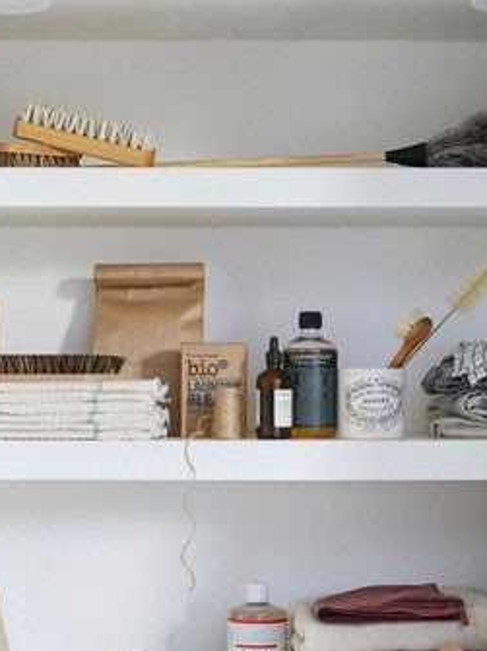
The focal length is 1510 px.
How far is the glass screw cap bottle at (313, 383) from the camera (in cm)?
225.8
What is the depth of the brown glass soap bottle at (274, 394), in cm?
227.5
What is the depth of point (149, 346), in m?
2.391
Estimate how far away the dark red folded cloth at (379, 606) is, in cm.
218.4
